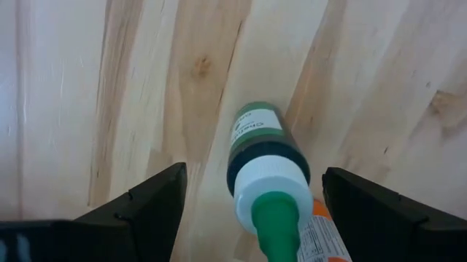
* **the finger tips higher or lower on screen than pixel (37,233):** Higher.
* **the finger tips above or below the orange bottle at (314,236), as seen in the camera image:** Above.
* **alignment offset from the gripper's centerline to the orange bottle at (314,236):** Right by 4.0 cm / down by 5.7 cm.
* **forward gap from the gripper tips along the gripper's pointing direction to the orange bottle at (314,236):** 2.1 cm.
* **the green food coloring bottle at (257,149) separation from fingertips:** 2.1 cm.
